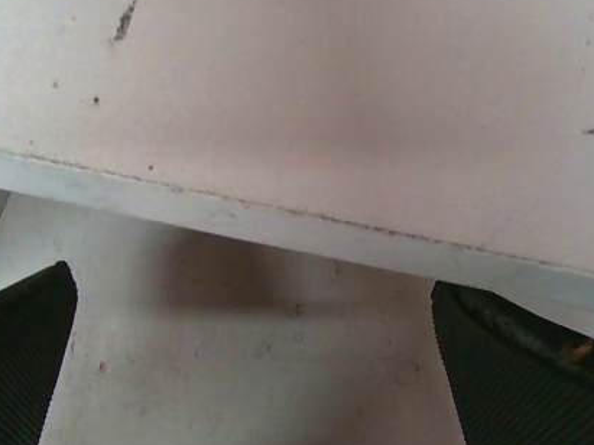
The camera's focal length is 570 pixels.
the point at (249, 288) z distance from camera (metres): 0.19
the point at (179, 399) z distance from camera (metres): 0.17
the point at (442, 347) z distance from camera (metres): 0.15
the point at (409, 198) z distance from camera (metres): 0.07
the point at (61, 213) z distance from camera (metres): 0.19
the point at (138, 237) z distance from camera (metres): 0.19
